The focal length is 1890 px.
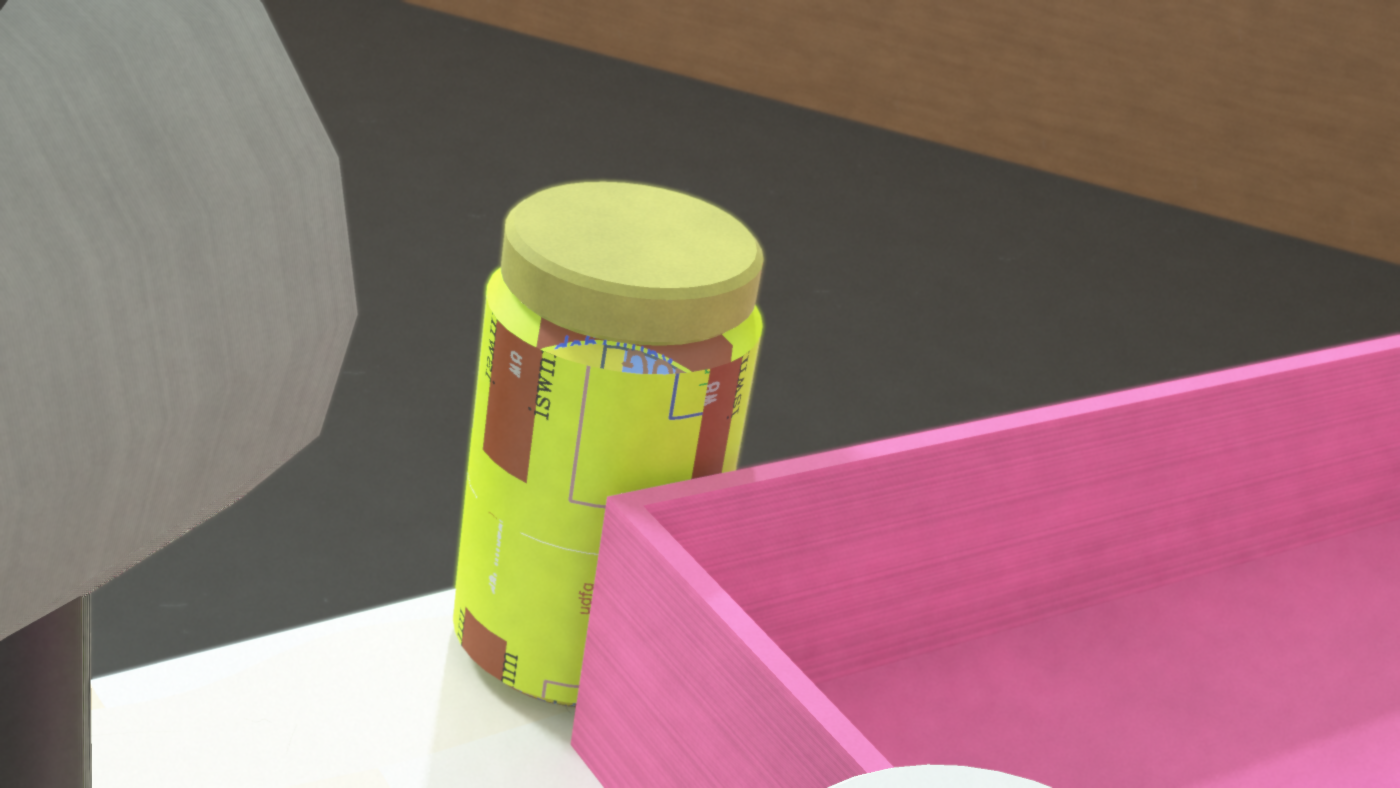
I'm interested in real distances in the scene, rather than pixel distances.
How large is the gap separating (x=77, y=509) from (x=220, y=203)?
0.041 m

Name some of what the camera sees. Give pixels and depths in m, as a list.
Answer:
- jar (593,404): 0.442 m

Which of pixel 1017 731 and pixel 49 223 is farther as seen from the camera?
pixel 1017 731

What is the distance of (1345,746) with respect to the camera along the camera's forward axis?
522mm

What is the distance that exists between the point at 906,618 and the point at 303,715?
0.535 ft

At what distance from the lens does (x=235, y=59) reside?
0.794 feet

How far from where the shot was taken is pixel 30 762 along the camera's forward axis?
0.826 feet

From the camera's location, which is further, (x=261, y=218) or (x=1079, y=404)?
(x=1079, y=404)

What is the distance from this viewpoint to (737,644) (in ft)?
1.324

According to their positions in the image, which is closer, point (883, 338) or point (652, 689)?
point (652, 689)

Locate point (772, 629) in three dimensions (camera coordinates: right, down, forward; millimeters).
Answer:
(19, 61, 490)

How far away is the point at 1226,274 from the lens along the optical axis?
277.4 centimetres

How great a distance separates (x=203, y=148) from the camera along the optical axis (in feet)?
0.767

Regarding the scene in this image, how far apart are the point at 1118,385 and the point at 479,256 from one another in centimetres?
83.7

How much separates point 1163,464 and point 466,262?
6.382 feet

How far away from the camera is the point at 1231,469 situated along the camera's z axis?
0.568m

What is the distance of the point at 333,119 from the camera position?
2.781 meters

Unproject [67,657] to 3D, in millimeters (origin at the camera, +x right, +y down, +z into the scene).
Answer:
(-85, 35, 255)
